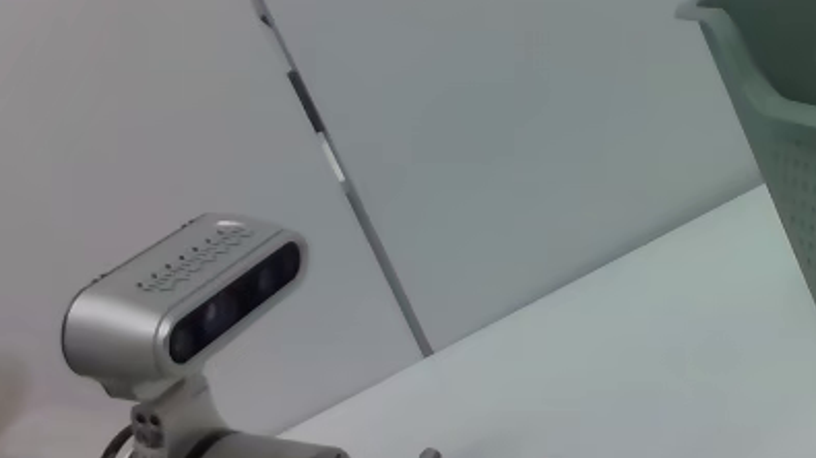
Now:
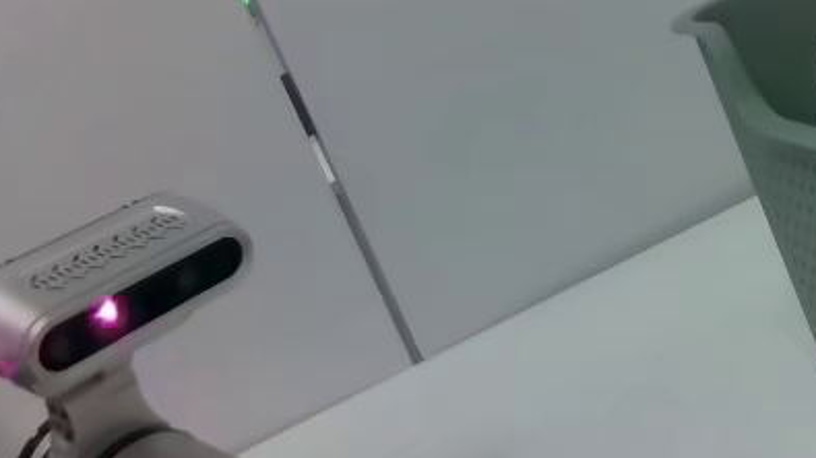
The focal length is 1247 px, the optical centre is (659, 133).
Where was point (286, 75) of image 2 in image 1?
[293, 72]
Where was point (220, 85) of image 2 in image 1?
[228, 84]
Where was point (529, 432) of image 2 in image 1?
[542, 420]
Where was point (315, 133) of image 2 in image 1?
[323, 130]
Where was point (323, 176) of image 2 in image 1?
[333, 174]
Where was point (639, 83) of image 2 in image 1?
[642, 75]
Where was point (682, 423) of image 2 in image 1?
[693, 407]
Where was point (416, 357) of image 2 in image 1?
[426, 350]
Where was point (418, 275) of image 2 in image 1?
[427, 269]
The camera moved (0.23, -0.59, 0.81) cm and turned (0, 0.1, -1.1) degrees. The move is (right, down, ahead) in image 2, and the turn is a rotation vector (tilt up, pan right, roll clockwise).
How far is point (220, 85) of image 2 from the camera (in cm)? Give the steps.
In image 1: (228, 84)
Lens distortion: small
Without the rotation = (228, 84) rotated by (0, -0.1, 1.1) degrees = (227, 76)
Shift in y = 76 − 85 = -9 px, too small to triangulate
Depth ≈ 81.8 cm
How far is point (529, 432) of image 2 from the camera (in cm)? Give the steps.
In image 1: (542, 420)
Lens distortion: small
Without the rotation = (542, 420) rotated by (0, -0.1, 1.1) degrees = (534, 418)
Shift in y = 418 − 432 = -14 px
Pixels from centre = 418 − 133 = 285 px
Depth = (focal length × move down − pixels from centre × move ahead) / shift = (1247 × (-0.59) − 285 × 0.81) / (-14) = (-735.73 − 230.85) / (-14) = -966.58 / (-14) = 69.0 cm
